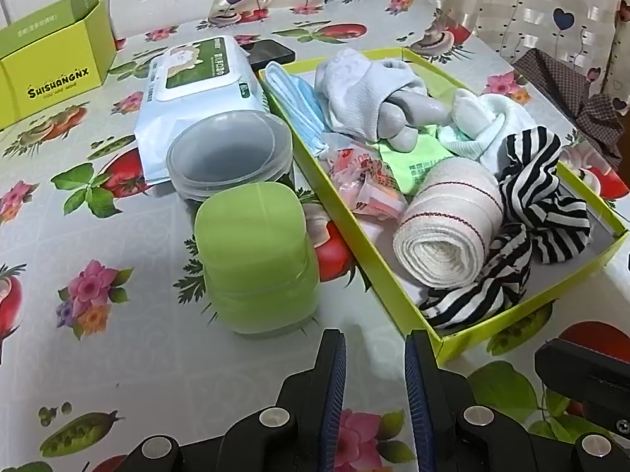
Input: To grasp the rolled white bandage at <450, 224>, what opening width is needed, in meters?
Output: 0.044 meters
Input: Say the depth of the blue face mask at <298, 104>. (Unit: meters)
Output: 0.271 meters
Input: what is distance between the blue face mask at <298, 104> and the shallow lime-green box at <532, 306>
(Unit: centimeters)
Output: 21.1 centimeters
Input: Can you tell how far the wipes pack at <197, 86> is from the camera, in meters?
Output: 0.231 meters
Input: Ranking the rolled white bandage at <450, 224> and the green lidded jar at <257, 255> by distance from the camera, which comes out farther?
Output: the rolled white bandage
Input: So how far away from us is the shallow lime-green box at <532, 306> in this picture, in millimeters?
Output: 184 millimeters
